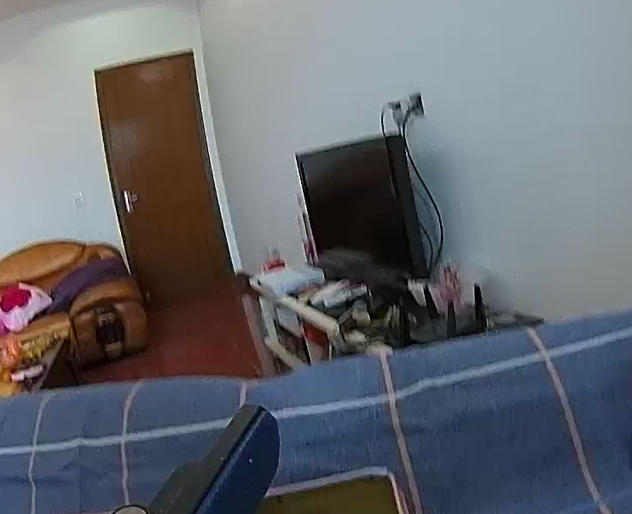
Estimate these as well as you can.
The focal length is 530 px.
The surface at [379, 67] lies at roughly 1.73 m from the camera.
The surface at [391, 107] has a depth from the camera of 1.68 m.
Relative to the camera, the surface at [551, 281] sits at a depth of 1.21 m.
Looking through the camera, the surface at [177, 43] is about 4.24 m away.
